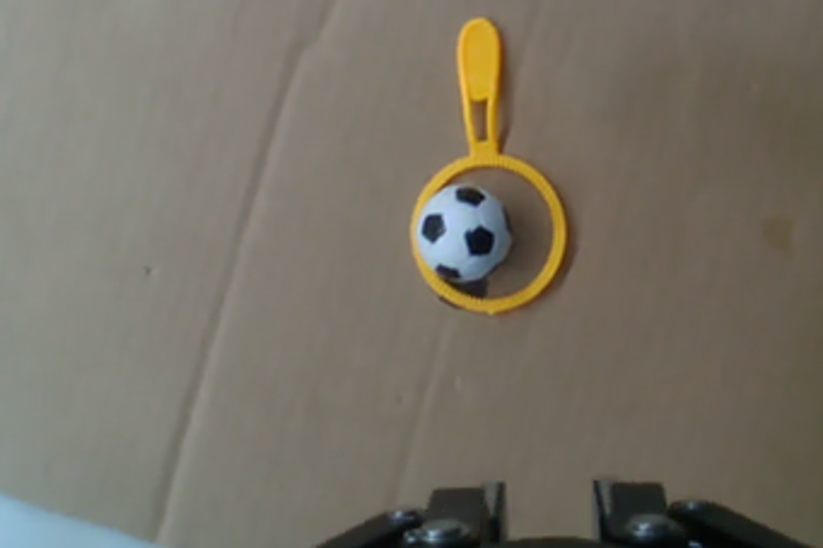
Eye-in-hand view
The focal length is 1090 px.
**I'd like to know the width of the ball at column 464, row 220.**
roughly 3.4 cm

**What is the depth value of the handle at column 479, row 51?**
roughly 41.7 cm

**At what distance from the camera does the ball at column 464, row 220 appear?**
roughly 38.6 cm

